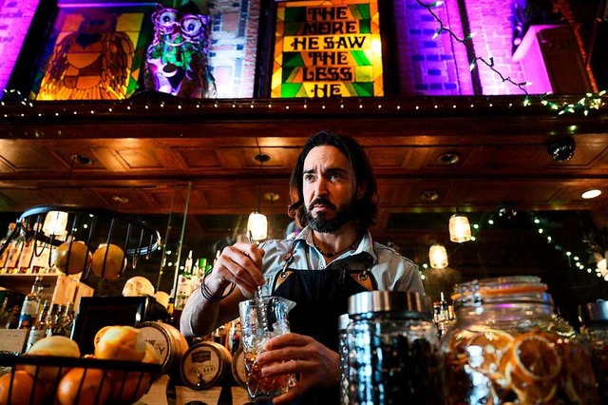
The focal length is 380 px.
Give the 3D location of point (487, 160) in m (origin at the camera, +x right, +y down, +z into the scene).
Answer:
(1.94, -0.45, 4.03)

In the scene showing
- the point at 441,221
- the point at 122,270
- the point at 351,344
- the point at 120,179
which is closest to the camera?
the point at 351,344

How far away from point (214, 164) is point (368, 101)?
71.1 inches

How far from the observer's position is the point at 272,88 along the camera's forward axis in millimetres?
4613

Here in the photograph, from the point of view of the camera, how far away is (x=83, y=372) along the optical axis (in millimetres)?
701

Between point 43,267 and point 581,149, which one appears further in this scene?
point 43,267

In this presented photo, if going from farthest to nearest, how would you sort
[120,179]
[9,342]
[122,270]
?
[120,179] → [9,342] → [122,270]

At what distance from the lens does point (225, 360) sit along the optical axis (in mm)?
2146

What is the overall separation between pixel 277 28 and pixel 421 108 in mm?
2410

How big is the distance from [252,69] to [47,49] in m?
2.83

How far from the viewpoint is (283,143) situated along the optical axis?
3.85 meters

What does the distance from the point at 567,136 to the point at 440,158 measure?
1.15m

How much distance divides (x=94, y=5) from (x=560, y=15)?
6.20 meters

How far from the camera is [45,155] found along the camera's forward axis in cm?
414

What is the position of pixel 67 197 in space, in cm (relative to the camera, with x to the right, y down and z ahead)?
(-300, -7, 486)

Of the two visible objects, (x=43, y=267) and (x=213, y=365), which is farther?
(x=43, y=267)

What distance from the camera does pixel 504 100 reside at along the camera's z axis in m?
3.60

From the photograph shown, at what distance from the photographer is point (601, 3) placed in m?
3.11

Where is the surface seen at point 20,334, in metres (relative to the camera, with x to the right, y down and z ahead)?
(-2.74, 1.27, 3.69)

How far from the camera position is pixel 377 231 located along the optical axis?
560 centimetres

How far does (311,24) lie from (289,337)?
191 inches

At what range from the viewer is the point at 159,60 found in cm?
448

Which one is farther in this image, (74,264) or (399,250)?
(399,250)
